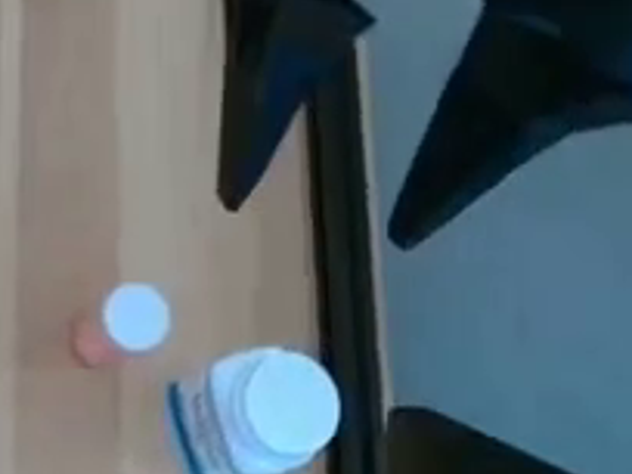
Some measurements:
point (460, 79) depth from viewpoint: 32.3 centimeters.
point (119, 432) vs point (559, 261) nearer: Point (119, 432).
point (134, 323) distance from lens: 38.5 centimeters.
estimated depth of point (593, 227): 173.3 centimeters.
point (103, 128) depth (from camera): 47.0 centimeters.
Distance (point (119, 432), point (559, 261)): 132.4 centimeters.
